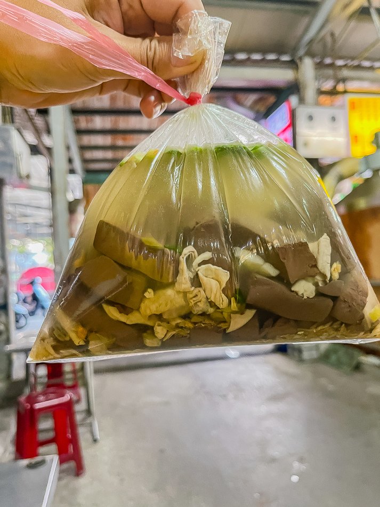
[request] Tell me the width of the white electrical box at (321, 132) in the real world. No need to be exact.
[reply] 0.4 m.
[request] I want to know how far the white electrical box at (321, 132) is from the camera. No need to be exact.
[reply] 2.8 m.
